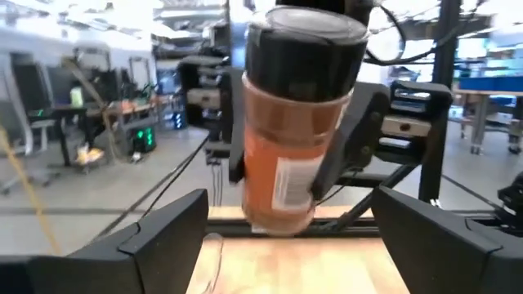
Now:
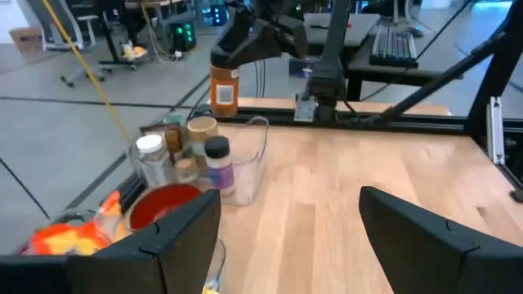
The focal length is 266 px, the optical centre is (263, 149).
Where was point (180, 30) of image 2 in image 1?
[140, 134]
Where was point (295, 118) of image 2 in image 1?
[252, 229]
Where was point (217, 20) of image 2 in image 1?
[178, 125]
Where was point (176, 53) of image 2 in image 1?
[135, 156]
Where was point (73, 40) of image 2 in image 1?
[20, 145]
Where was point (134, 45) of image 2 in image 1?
[90, 148]
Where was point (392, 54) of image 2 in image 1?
hidden
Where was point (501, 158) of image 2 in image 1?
hidden
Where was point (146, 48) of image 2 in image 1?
[103, 150]
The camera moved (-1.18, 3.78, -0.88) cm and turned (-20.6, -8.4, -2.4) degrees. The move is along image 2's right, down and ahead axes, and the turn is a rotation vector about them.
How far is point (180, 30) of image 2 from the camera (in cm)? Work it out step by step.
Same point in image 1: (140, 134)
Lens distortion: small
With the camera's turn undone = (140, 134) rotated by (20.6, 8.4, 2.4) degrees = (179, 31)
Disparity in x = 179 - 180 = -1 px, too small to triangulate
Estimated depth ~ 439.0 cm
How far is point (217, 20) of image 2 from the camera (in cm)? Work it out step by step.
Same point in image 1: (178, 125)
Lens distortion: small
With the camera's turn undone = (178, 125) rotated by (20.6, 8.4, 2.4) degrees = (216, 20)
Disparity in x = 216 - 217 = -1 px, too small to triangulate
Estimated depth ~ 522.1 cm
